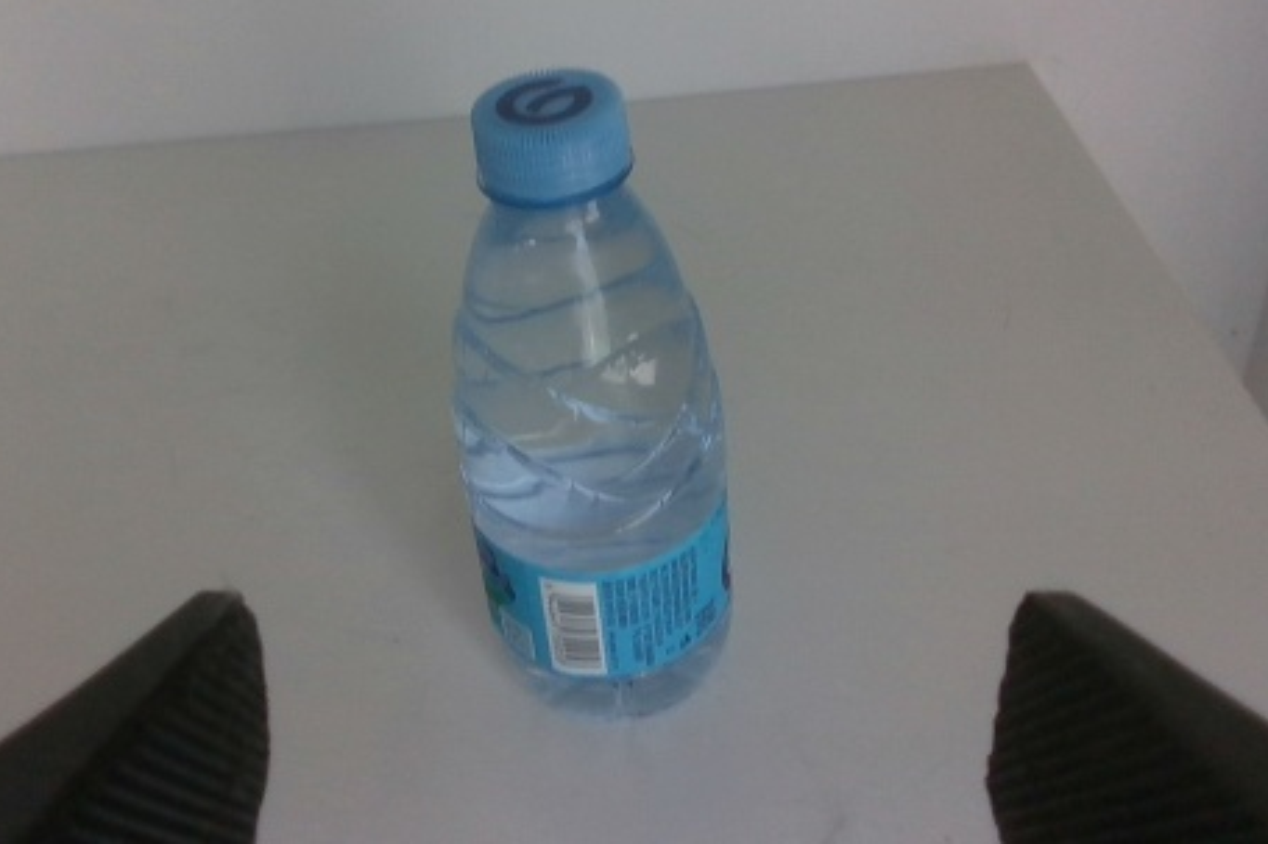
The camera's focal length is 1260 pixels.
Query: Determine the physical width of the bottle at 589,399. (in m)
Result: I'd say 0.06 meters.
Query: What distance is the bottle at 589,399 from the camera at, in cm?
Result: Around 26 centimeters.
